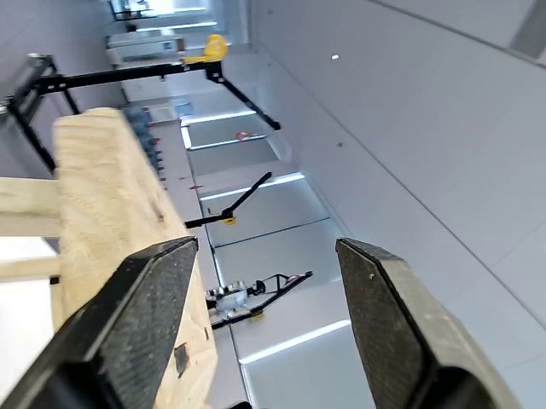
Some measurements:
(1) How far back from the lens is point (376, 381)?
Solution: Its depth is about 7.3 cm.
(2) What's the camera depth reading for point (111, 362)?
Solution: Estimated at 5.4 cm.
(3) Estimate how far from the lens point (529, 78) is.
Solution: Roughly 107.7 cm.
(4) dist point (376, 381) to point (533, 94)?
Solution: Somewhere around 158.3 cm.
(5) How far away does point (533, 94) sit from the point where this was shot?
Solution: I'd say 107.5 cm.
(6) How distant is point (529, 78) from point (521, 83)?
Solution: I'd say 3.2 cm.
